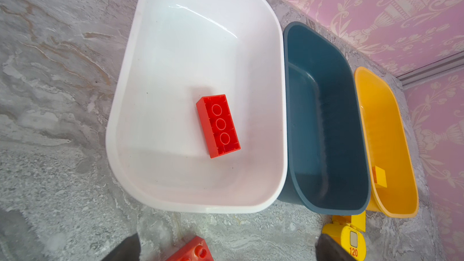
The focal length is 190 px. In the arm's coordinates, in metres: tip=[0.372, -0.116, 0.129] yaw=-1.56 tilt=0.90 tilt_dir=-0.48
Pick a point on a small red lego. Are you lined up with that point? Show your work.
Small red lego: pixel (214, 111)
Where the gripper would land if it went straight down: (165, 222)
Gap right in the picture: about 0.041 m
Gap up in the picture: about 0.113 m
Picture right, in the arm's axes = (cos(yaw), sin(yaw)) = (cos(-1.56), sin(-1.56)) = (0.011, -1.000)
Picture up, in the arm's axes = (-sin(yaw), cos(yaw)) = (1.000, 0.011)
Move = gap right * picture right + gap up * picture up = 0.041 * (0.011, -1.000) + 0.113 * (1.000, 0.011) = (0.113, -0.040) m
New position = tip + move = (0.372, -0.116) + (0.113, -0.040) = (0.485, -0.156) m
Distance to move = sqrt(0.113^2 + (-0.040)^2) = 0.120 m
Lined up (within 0.02 m)? 0.120 >= 0.02, so no
